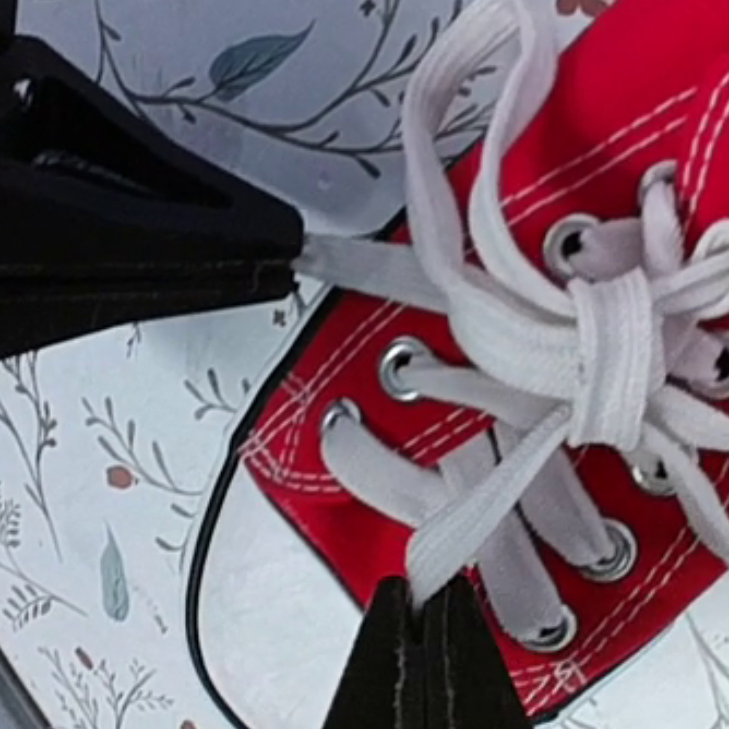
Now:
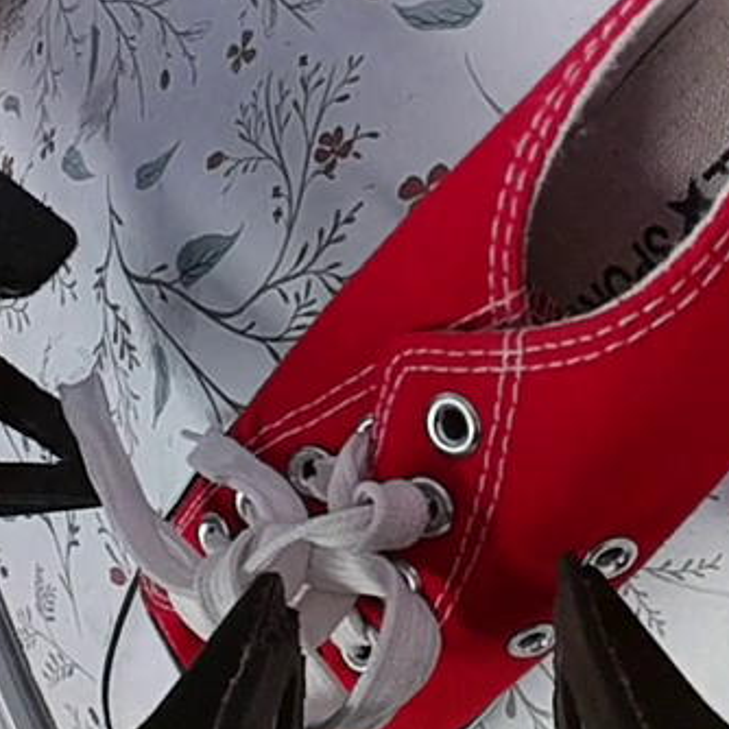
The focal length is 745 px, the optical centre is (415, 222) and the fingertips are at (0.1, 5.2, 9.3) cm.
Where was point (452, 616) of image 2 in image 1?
out of view
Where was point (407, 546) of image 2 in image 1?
out of view
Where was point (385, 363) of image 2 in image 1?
[706, 87]
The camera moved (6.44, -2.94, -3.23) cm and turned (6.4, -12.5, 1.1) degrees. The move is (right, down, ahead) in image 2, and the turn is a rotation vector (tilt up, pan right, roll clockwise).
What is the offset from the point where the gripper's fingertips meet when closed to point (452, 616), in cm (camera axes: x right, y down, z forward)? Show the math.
Match in image 1: out of view, so can't triangulate
Estimated depth ~ 10.2 cm
Right of the camera ~ 0.6 cm
Down from the camera ~ 6.0 cm
Offset = (right, down, depth) - fingertips = (0.6, 6.0, 10.2) - (0.1, 5.2, 9.3) = (0.5, 0.8, 0.9) cm
Between the fingers? maybe
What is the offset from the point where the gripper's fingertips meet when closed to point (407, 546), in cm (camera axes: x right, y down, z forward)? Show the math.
Match in image 1: out of view, so can't triangulate
Estimated depth ~ 10.6 cm
Right of the camera ~ -0.1 cm
Down from the camera ~ 4.9 cm
Offset = (right, down, depth) - fingertips = (-0.1, 4.9, 10.6) - (0.1, 5.2, 9.3) = (-0.2, -0.3, 1.3) cm
Between the fingers? maybe
